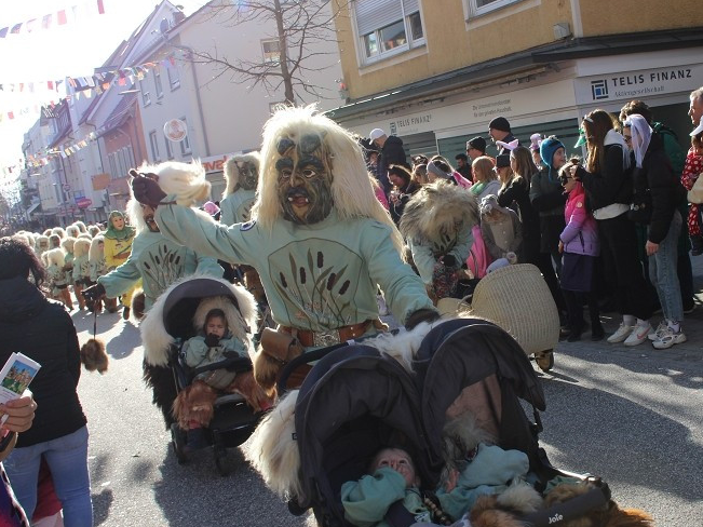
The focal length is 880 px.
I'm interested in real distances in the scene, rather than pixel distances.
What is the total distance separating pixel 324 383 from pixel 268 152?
1559mm

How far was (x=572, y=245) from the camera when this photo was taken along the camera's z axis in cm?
809

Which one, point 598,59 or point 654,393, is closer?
point 654,393

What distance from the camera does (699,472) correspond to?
15.7 feet

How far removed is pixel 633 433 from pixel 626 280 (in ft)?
8.18

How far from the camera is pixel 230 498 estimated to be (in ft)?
19.7

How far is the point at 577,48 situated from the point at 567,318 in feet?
22.2

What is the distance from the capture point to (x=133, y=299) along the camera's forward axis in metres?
7.63

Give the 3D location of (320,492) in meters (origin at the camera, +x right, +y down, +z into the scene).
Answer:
(-0.11, 0.81, 3.13)

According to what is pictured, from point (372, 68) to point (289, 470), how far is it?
62.7 ft

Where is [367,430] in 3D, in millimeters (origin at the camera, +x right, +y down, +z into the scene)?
(64, 648, 3416)

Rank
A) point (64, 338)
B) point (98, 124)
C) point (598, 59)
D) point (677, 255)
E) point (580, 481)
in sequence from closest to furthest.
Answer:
point (580, 481)
point (64, 338)
point (677, 255)
point (598, 59)
point (98, 124)

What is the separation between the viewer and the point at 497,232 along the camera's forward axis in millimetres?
8370

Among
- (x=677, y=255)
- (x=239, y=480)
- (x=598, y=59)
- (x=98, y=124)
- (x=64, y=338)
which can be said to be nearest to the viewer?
(x=64, y=338)

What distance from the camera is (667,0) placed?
15.0 metres

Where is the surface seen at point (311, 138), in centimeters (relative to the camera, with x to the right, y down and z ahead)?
(-19, -59, 425)

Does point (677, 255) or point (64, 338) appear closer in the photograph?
point (64, 338)

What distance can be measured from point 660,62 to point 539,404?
12794 millimetres

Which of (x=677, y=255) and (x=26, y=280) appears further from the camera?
(x=677, y=255)

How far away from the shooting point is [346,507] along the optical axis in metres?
3.09

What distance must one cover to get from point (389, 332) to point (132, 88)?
4339 centimetres

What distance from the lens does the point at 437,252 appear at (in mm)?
7463

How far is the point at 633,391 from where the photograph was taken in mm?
6554
